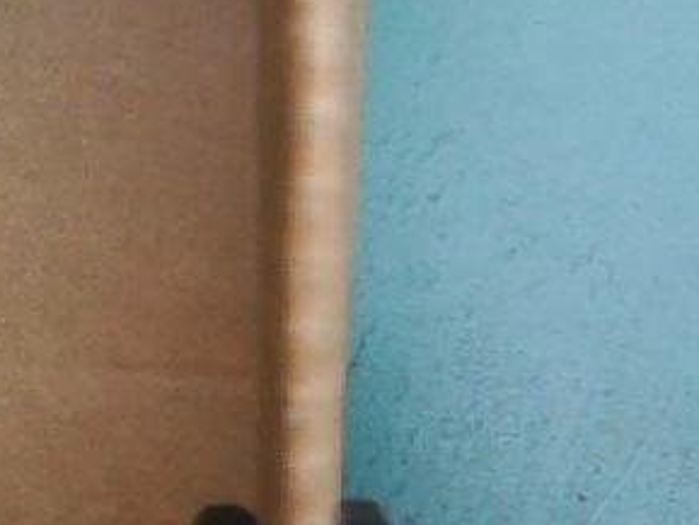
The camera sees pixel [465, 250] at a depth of 38.6 cm.
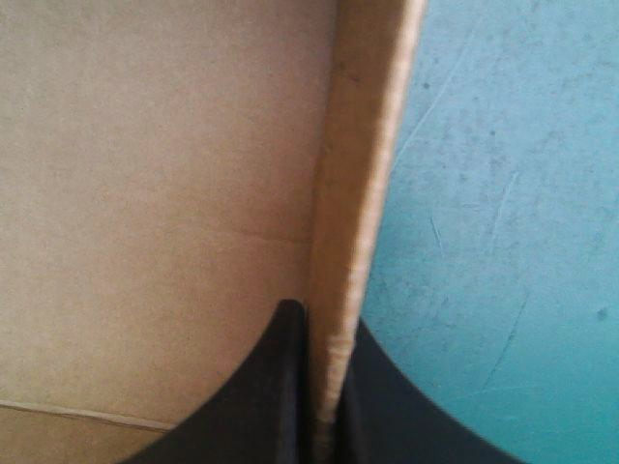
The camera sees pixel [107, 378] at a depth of 19.2 cm.
